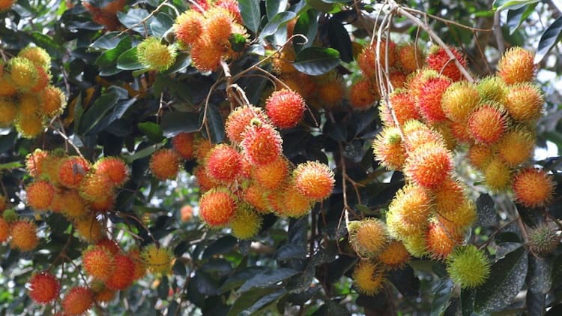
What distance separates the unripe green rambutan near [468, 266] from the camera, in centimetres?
110.4 centimetres
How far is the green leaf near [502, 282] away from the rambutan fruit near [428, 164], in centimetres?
19.1 centimetres
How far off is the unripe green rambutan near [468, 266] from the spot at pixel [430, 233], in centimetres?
5.5 centimetres
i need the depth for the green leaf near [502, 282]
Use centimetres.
115.0 centimetres
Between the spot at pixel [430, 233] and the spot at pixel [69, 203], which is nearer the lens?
the spot at pixel [430, 233]
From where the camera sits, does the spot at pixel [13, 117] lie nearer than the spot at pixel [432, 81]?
no
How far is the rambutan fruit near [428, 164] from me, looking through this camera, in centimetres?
104.9 centimetres
